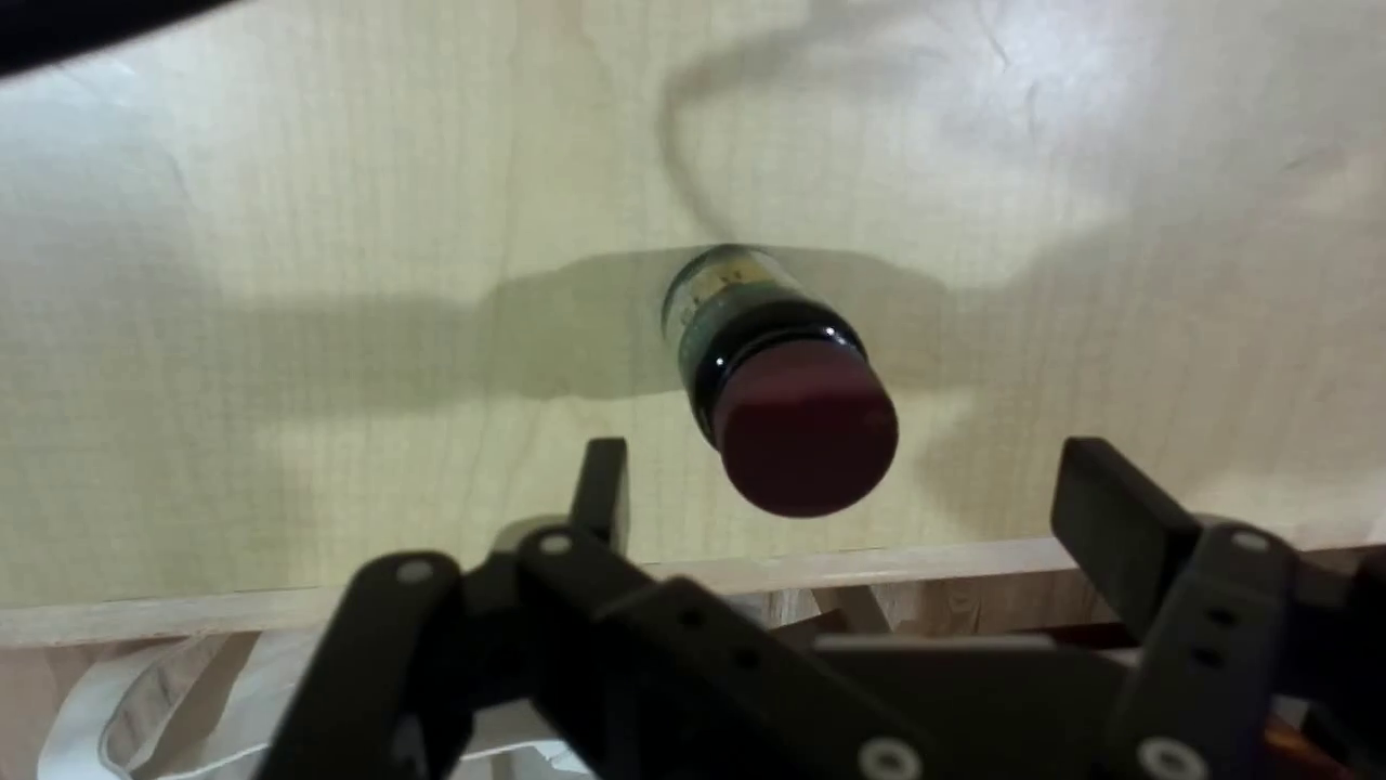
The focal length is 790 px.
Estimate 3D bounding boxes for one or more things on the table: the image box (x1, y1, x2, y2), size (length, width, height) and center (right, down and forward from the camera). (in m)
1. dark bottle with red cap: [662, 245, 898, 517], [0.045, 0.041, 0.096], [0.017, -0.009, 0.218] m

